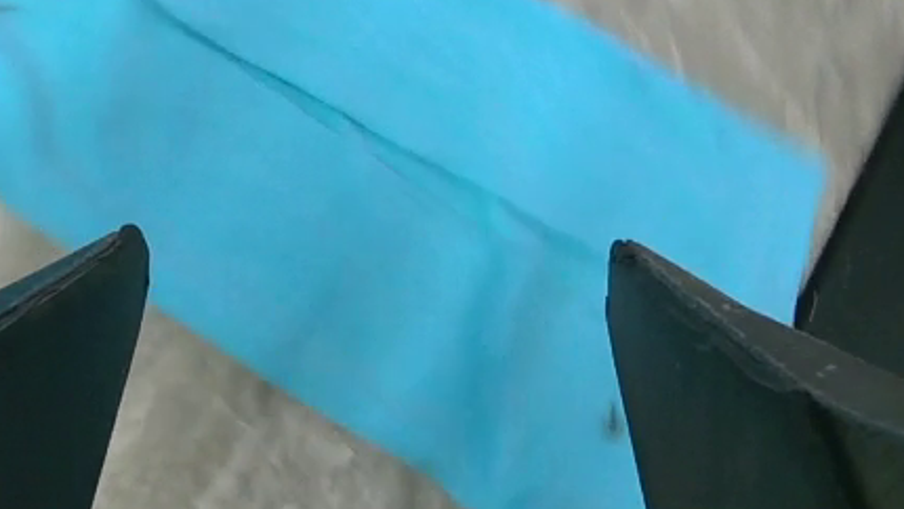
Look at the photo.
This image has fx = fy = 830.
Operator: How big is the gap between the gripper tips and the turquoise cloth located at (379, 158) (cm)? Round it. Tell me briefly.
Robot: About 21 cm straight-line.
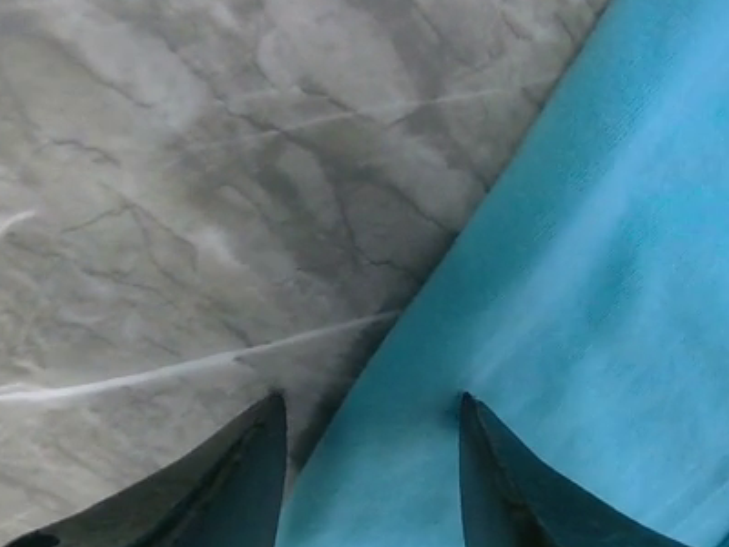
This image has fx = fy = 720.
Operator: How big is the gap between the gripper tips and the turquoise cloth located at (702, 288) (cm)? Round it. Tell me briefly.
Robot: About 7 cm straight-line.
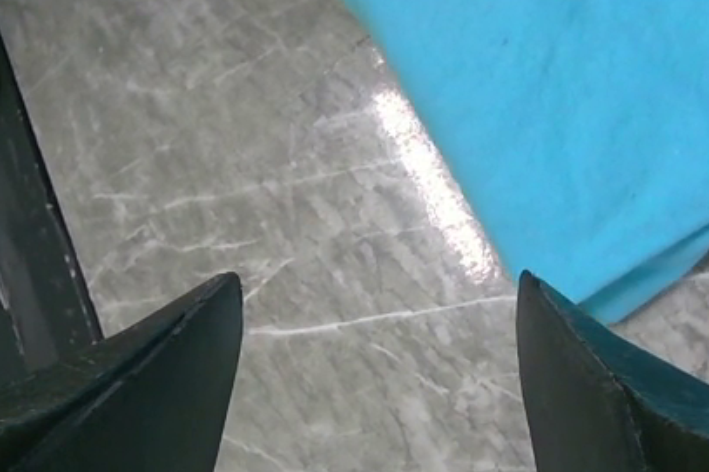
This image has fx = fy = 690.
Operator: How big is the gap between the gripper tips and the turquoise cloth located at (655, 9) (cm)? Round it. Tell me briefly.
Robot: About 20 cm straight-line.
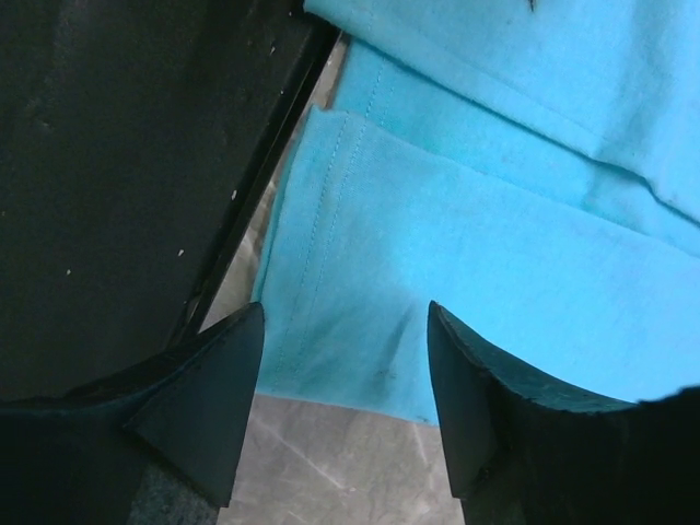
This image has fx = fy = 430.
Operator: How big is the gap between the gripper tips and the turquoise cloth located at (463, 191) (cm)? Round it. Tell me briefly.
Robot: About 6 cm straight-line.
